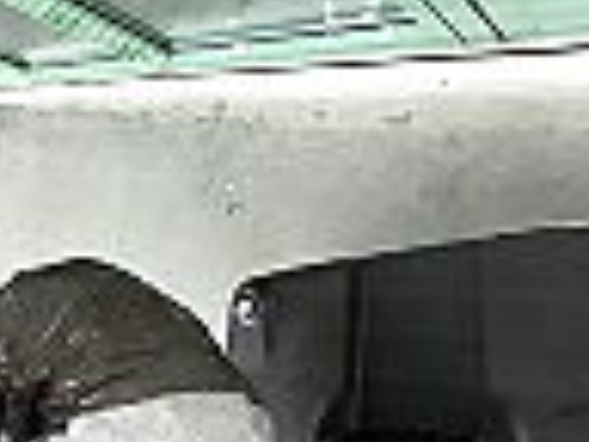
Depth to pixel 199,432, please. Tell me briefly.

Pixel 199,432 is at a depth of 53.1 centimeters.

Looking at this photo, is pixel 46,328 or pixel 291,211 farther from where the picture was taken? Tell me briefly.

Of pixel 46,328 and pixel 291,211, the camera is farther from pixel 291,211.

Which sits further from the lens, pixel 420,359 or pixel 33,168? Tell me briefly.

Of the two, pixel 33,168 and pixel 420,359, the farther is pixel 33,168.

